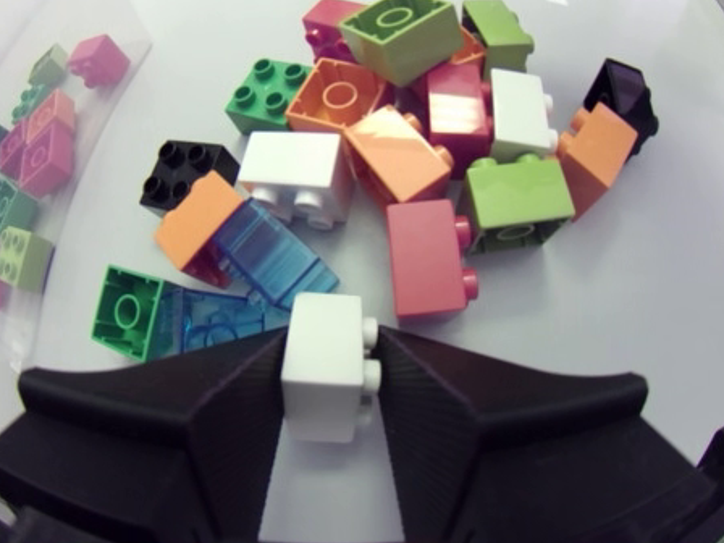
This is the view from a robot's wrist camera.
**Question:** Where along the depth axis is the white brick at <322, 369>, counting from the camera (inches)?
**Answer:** About 3 in

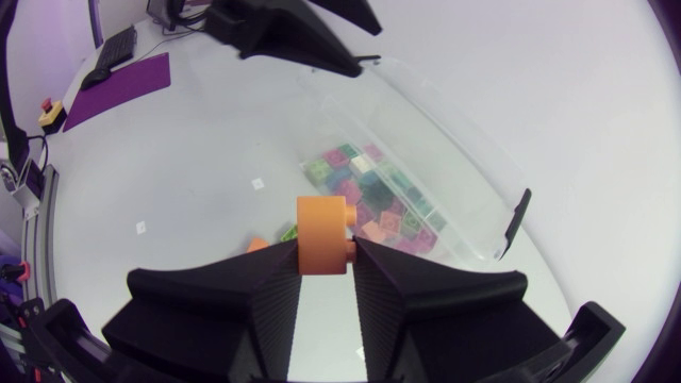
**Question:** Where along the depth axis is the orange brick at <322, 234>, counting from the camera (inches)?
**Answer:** About 4 in

